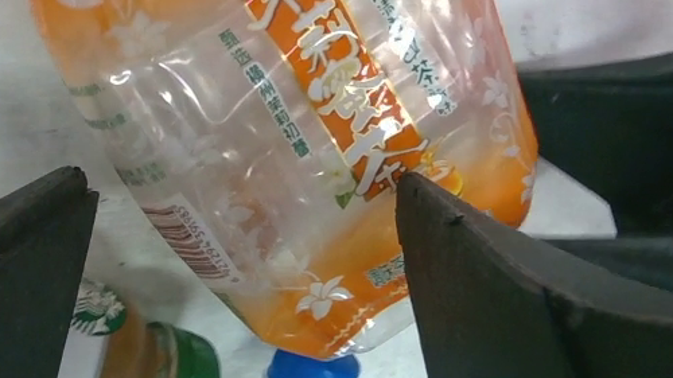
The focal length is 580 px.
If a hook dragged the bottle at (137, 377) horizontally until it lined up with the picture's centre, would it move right or left? right
Does a rightward nudge carry the bottle at (137, 377) toward the centre or away from the centre of the image? toward the centre
